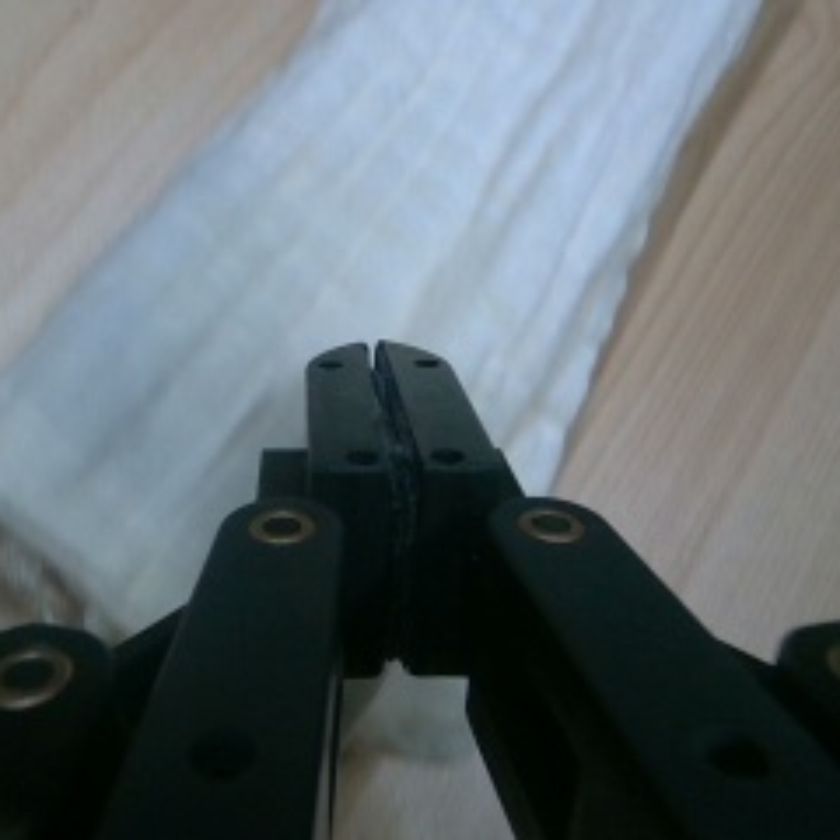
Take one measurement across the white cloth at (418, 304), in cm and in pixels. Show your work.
True size ≈ 8.3 cm
Edge pixels: (224, 133), (566, 434)
Size in pixels = sqrt((566 - 224)^2 + (434 - 133)^2) = 456 px
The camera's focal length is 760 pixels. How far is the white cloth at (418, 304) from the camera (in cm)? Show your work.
Distance from the camera = focal length * true size / size in pixels = 760 * 8.3 / 456 = 13.8 cm
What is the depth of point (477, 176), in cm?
14.5
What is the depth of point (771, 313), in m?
0.15
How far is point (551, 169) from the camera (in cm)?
15.0
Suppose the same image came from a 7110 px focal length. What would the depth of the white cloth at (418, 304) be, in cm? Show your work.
Distance from the camera = focal length * true size / size in pixels = 7110 * 8.3 / 456 = 129.4 cm
